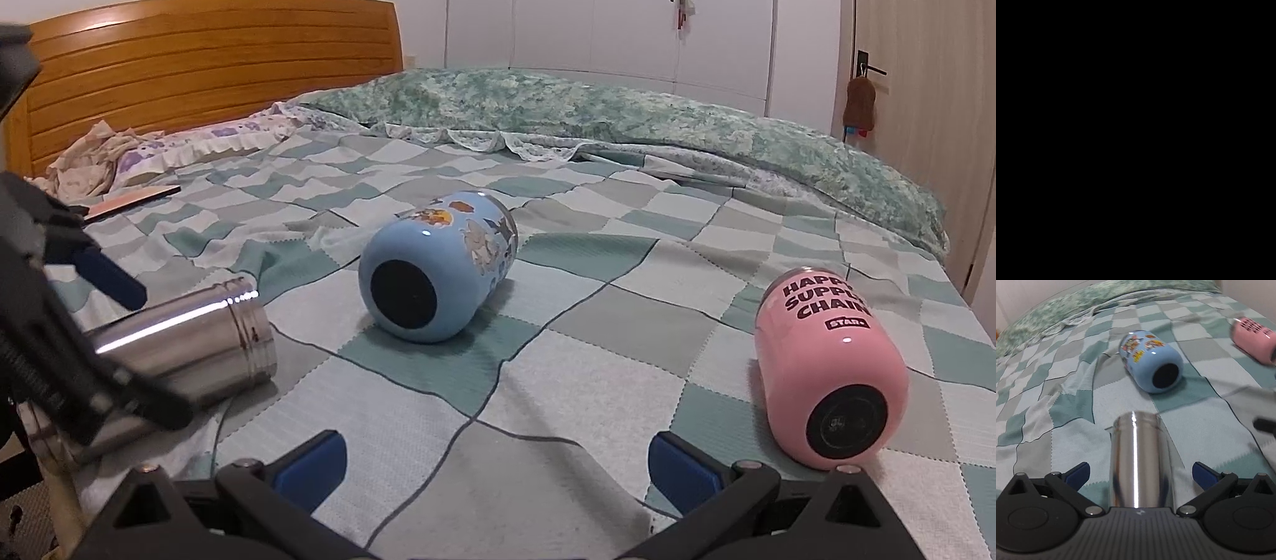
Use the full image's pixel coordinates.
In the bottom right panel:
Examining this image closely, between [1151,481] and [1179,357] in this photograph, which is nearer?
[1151,481]

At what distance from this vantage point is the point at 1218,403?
218 millimetres

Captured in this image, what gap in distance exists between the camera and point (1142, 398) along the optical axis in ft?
0.843

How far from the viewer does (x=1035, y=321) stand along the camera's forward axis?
75.7 centimetres

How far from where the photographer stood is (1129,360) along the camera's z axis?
0.240 m

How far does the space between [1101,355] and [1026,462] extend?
0.275 metres

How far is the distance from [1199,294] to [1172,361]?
2.538 feet

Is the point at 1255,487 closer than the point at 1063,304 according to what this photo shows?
Yes

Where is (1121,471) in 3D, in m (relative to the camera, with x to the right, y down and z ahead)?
(-0.013, 0.045, 0.134)

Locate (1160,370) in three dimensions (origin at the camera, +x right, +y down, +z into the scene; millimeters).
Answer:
(35, -70, 219)

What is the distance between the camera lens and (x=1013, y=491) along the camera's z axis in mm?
66

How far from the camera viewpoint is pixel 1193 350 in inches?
12.45

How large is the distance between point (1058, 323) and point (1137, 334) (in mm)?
716

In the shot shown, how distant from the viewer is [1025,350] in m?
0.641

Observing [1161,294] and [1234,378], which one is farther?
[1161,294]

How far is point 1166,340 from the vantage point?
0.362 m

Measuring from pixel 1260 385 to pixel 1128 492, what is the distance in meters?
0.275
